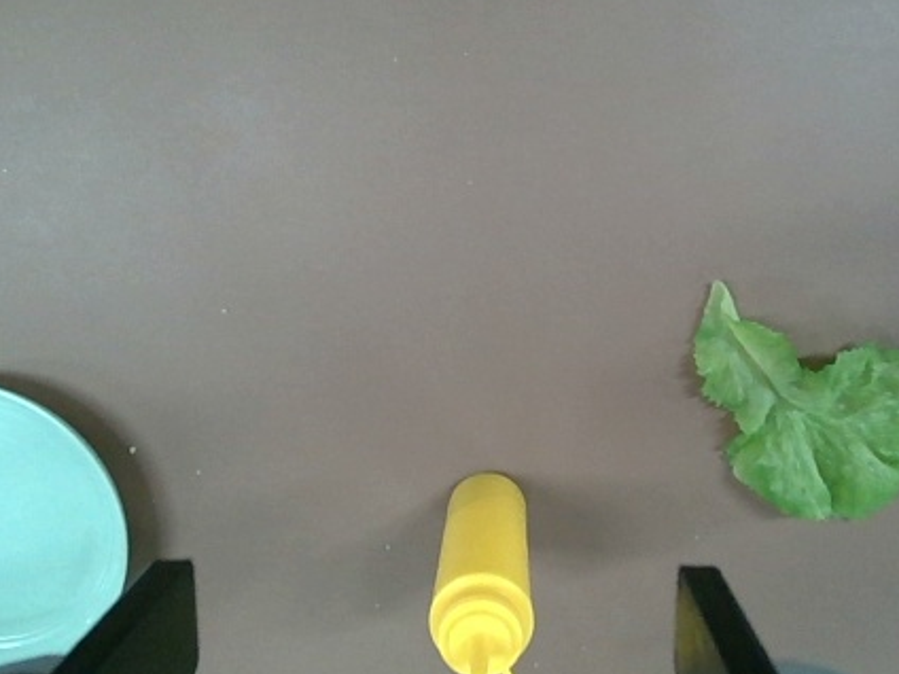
Query: Trimming the picture from its left side, which would disappear sooner: the yellow squeeze bottle at (x=480, y=605) or the lettuce leaf?
Result: The yellow squeeze bottle.
Query: Suppose the lettuce leaf were carried across to the other side of the gripper. Would the gripper then be to the right of it, as the camera sees it?
Result: Yes.
